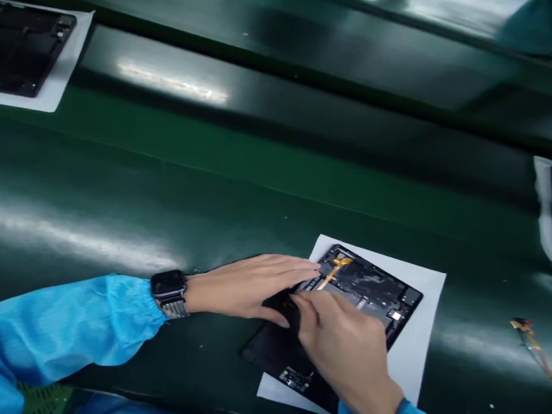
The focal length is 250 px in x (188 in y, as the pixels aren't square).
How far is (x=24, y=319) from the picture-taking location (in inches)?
6.43

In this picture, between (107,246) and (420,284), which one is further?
(420,284)

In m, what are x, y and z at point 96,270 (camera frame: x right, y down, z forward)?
(-0.219, 0.103, 0.259)

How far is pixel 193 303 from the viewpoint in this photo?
9.55 inches

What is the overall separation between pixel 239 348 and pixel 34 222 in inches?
13.17

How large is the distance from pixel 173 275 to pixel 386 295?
299 mm

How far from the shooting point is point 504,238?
1.732ft

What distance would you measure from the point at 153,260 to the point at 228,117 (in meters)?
0.319

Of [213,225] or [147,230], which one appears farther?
[213,225]

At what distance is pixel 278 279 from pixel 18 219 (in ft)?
1.107

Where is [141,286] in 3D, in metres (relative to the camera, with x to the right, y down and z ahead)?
(-0.144, 0.114, 0.236)

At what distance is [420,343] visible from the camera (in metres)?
0.371

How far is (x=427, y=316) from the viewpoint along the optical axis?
1.290 feet

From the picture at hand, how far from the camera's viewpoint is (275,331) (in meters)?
0.306

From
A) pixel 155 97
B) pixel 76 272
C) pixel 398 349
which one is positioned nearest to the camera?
pixel 76 272

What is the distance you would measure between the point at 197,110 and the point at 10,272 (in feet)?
1.332

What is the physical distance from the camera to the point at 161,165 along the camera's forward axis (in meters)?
0.345

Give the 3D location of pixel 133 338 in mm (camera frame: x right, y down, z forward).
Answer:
(-134, 169, 201)

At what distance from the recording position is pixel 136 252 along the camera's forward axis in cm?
28.3

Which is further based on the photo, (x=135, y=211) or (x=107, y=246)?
(x=135, y=211)

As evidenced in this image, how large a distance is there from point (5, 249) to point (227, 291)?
28.2 centimetres

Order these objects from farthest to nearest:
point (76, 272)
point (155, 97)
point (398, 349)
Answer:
point (155, 97), point (398, 349), point (76, 272)

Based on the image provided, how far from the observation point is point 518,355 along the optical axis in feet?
1.423
